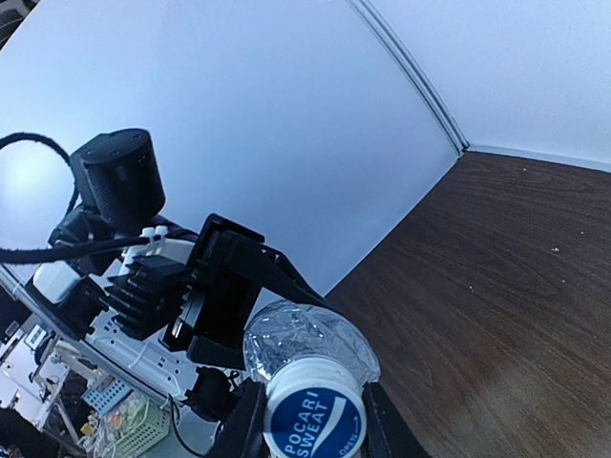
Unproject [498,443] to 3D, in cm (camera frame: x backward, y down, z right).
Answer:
(-25.2, 23.1, 20.2)

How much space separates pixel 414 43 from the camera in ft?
1.93

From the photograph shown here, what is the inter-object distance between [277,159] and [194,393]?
46.5 cm

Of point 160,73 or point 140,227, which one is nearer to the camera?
point 140,227

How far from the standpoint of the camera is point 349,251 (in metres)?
0.74

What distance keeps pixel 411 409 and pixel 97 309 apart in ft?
1.56

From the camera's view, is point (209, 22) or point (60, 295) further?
point (209, 22)

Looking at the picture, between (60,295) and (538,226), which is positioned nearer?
(60,295)

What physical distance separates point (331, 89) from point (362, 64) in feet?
0.31

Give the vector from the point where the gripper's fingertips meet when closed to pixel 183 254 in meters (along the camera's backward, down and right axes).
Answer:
(-0.106, -0.037, -0.083)

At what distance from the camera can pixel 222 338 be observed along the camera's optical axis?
7.82 inches

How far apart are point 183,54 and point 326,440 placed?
665mm

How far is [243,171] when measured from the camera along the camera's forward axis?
63.4 centimetres

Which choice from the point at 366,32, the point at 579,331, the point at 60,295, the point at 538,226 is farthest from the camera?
the point at 366,32

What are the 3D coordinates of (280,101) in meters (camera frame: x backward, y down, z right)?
(-0.619, -0.253, -0.061)

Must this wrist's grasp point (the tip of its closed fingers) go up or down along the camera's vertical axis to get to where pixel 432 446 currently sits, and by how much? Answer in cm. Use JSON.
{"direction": "down", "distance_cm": 20.3}

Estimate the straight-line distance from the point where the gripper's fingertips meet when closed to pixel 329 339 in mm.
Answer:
49

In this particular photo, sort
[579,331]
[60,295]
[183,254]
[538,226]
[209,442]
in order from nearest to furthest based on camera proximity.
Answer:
1. [183,254]
2. [579,331]
3. [60,295]
4. [538,226]
5. [209,442]

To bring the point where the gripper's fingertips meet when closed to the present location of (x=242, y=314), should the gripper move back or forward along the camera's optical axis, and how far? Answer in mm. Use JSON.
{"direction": "forward", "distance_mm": 129}

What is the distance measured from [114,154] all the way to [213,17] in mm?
512

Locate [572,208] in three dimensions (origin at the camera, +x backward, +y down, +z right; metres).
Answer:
(-0.378, -0.028, 0.396)

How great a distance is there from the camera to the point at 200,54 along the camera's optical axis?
552 millimetres

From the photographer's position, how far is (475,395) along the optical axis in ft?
1.03

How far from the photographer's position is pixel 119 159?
0.19 meters

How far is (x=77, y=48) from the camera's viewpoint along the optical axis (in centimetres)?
47.2

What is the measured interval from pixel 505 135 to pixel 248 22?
1.892ft

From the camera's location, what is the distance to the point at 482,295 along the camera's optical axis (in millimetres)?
412
